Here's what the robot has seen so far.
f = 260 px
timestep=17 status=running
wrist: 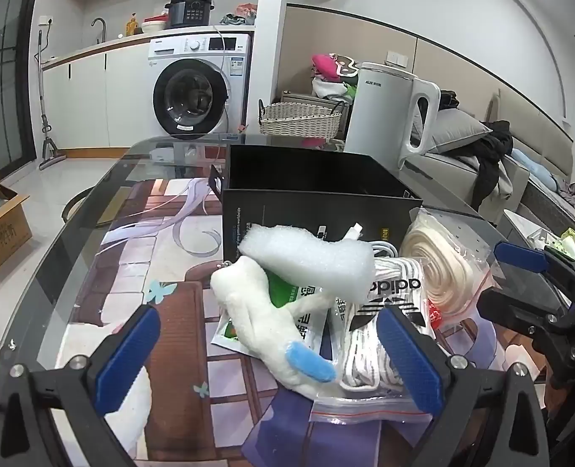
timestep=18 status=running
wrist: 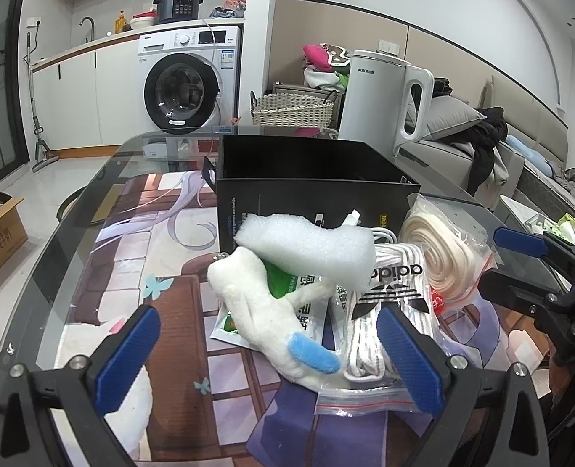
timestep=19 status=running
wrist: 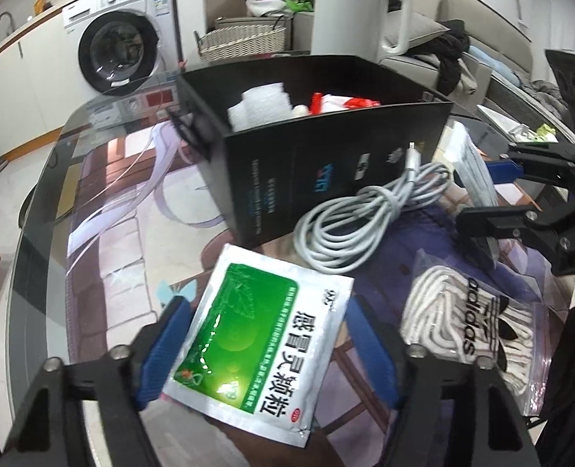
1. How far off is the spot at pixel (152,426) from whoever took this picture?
The distance from the camera to the spot at pixel (152,426) comes out to 81 mm.
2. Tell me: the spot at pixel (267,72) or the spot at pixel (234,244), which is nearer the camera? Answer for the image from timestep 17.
In the depth comparison of the spot at pixel (267,72) and the spot at pixel (234,244), the closer one is the spot at pixel (234,244).
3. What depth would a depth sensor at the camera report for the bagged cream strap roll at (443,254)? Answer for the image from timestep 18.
The depth of the bagged cream strap roll at (443,254) is 173 mm.
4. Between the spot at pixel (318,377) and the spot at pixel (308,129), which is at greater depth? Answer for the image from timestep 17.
Ranking the spot at pixel (318,377) and the spot at pixel (308,129) by depth, the farther comes out as the spot at pixel (308,129).
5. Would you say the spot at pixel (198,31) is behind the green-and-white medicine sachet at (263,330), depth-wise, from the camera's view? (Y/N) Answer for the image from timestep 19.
Y
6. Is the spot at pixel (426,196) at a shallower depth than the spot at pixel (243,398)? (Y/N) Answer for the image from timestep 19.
N
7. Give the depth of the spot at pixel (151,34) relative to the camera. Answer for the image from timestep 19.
From the lens, the spot at pixel (151,34) is about 792 mm away.
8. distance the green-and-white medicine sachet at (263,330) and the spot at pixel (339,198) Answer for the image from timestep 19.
From the green-and-white medicine sachet at (263,330) to the spot at pixel (339,198) it is 87 mm.
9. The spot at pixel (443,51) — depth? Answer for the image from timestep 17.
The distance between the lens and the spot at pixel (443,51) is 1426 mm.
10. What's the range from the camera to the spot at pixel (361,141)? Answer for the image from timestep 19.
The distance from the camera to the spot at pixel (361,141) is 128 mm.
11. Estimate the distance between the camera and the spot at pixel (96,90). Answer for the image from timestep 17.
Measured from the camera, the spot at pixel (96,90) is 1242 mm away.
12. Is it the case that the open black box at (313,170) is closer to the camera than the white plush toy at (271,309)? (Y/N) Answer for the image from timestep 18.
N
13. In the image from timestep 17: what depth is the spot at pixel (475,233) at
The camera sees the spot at pixel (475,233) at a depth of 355 mm.
